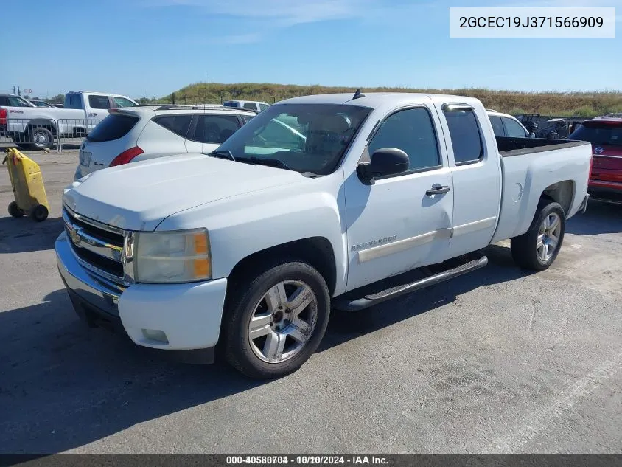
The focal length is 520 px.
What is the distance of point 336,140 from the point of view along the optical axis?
13.4 feet

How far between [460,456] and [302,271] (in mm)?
1467

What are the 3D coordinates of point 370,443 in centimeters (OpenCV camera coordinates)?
(34, 121, 300)

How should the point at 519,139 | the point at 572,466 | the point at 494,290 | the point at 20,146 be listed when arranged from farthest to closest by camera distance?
the point at 20,146 > the point at 519,139 > the point at 494,290 > the point at 572,466

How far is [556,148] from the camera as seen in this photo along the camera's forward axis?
5908 mm

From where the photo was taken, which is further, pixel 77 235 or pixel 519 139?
pixel 519 139

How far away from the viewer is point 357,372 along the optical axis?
378cm

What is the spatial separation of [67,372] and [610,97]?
186 feet

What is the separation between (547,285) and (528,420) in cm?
284

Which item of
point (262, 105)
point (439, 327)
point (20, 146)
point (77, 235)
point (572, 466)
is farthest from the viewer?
point (262, 105)

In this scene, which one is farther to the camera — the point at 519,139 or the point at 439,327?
the point at 519,139

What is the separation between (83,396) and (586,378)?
138 inches

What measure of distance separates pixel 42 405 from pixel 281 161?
2331mm

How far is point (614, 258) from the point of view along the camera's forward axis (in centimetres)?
689

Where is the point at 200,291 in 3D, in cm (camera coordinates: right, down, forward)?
(-65, 34, 308)

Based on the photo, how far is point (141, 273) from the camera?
122 inches

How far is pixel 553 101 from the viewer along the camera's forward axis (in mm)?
52454

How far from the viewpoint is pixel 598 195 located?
9.39m

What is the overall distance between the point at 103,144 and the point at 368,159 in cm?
460

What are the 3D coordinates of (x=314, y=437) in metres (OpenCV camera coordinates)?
(0.02, 1.19, 3.05)

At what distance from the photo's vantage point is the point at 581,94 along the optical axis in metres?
57.0

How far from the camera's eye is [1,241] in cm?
686

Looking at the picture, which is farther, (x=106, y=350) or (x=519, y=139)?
(x=519, y=139)
